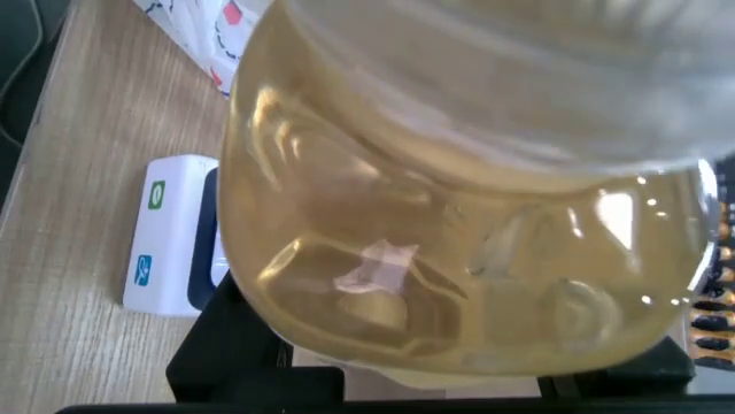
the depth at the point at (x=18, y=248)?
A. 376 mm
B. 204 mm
B.
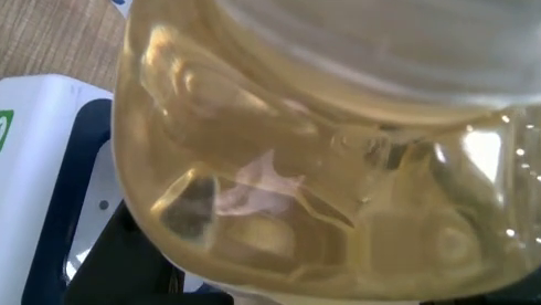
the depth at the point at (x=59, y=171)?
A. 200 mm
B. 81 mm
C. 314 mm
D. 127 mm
D.
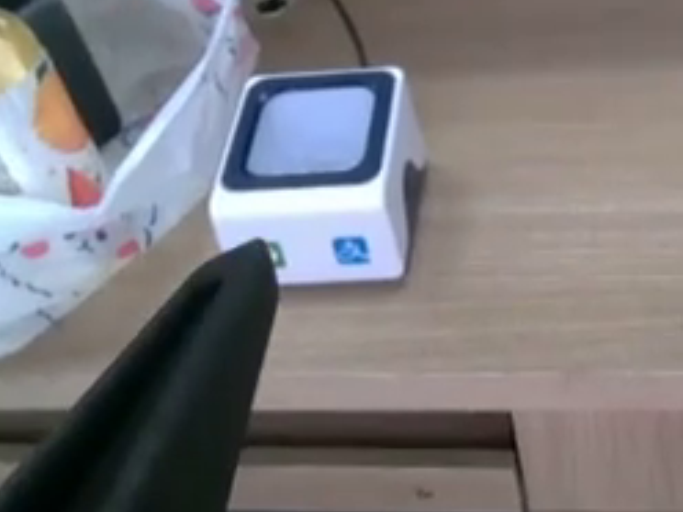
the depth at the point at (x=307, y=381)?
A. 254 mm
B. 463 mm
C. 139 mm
B.
